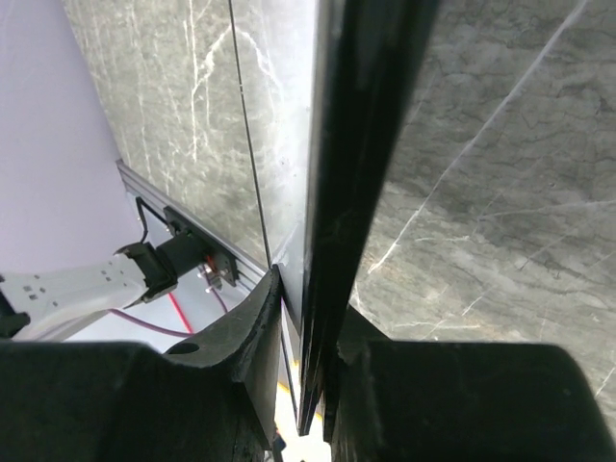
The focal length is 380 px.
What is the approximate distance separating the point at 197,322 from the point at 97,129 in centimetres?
49.5

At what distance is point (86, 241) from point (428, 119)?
803mm

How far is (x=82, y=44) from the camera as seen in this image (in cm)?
60.3

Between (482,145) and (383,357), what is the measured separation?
0.222 meters

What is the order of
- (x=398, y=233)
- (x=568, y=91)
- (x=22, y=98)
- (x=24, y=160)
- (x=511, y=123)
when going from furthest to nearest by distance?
(x=24, y=160) > (x=22, y=98) > (x=398, y=233) > (x=511, y=123) > (x=568, y=91)

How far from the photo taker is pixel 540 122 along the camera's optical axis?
19.6cm

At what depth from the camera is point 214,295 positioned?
2.399 ft

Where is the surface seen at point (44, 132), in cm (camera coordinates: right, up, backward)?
(-47.8, 17.1, -65.9)

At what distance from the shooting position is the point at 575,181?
0.650 feet

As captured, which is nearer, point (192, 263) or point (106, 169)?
point (192, 263)

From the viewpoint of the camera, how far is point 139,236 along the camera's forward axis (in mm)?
894

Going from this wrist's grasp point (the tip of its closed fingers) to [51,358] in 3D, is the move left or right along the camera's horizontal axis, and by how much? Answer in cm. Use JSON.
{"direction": "left", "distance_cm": 1.8}

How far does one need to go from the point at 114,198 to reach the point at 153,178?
20.1 cm

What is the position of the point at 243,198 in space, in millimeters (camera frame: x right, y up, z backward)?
(-90, 38, -469)

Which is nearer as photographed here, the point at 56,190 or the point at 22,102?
the point at 22,102

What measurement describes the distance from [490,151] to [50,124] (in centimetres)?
73.3

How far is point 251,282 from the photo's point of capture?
57.4 centimetres

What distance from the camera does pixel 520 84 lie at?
0.194m

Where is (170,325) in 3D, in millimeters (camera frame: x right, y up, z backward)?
(-393, -262, -1022)

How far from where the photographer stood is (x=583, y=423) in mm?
29

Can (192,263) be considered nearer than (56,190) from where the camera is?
Yes

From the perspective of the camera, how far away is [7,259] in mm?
707

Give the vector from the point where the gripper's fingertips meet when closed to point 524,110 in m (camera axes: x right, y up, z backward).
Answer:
(0.116, 0.082, -0.050)

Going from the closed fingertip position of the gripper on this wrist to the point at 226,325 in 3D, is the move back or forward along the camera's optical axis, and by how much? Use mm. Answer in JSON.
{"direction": "back", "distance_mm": 61}

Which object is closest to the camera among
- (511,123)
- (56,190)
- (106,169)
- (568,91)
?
(568,91)

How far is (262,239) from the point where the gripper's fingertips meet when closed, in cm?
34.0

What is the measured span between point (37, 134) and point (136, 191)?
0.192 m
